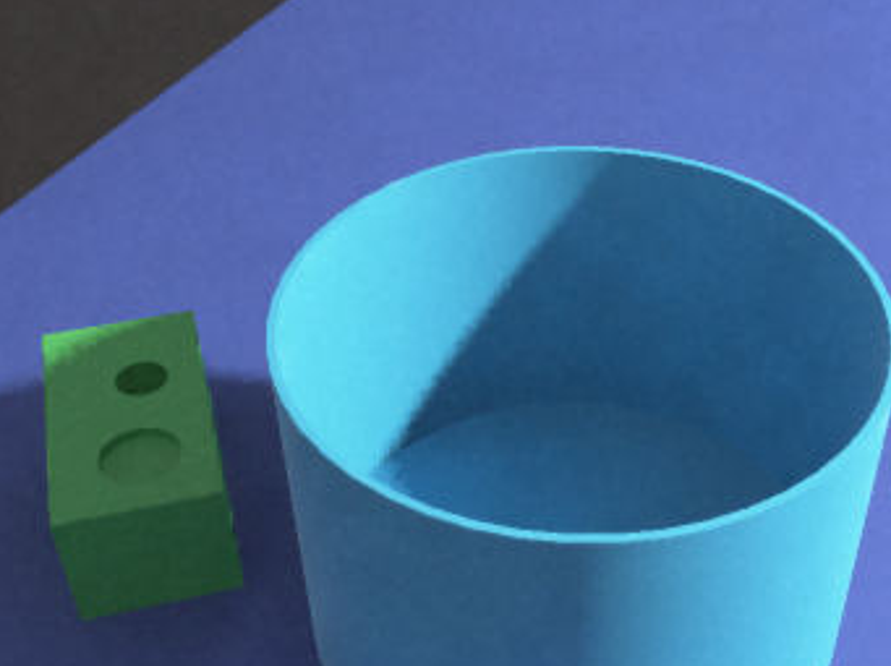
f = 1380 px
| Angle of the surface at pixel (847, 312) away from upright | 0° |
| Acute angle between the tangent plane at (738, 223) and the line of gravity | 0° |
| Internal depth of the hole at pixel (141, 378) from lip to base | 1 cm |
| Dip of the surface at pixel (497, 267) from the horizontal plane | 90° |
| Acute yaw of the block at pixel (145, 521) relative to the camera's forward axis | 12° |
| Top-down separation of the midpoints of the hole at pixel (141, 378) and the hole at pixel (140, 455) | 4 cm |
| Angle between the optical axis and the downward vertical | 51° |
